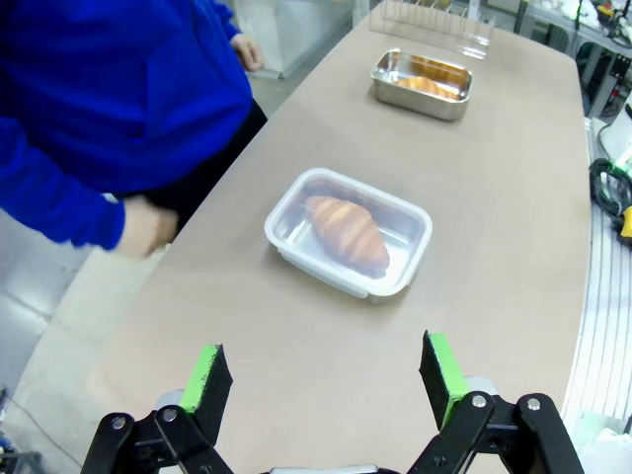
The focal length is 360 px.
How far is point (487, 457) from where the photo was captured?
0.335m

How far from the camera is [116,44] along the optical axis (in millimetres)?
346

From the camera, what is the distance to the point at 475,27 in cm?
80.2

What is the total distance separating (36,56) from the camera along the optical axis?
11.45 inches

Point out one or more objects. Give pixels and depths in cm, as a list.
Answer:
- croissant [347, 230]: 45.9 cm

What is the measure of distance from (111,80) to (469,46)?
0.790 metres

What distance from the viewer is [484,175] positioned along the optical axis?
53.9 centimetres

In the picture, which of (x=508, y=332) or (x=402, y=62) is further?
(x=402, y=62)

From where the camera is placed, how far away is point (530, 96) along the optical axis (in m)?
0.640

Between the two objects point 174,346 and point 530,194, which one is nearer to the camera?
point 174,346

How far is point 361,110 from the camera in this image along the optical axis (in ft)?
2.069

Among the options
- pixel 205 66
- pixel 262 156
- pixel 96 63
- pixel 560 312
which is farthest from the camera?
pixel 262 156

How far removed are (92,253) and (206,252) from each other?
1.518 m

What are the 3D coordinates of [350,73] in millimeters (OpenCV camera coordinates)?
(69, -353, 692)

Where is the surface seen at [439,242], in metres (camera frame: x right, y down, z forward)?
(0.172, 0.000, 0.482)

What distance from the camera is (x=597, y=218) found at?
637 mm

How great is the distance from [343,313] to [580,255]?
38.3cm

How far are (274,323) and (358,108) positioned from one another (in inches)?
16.60
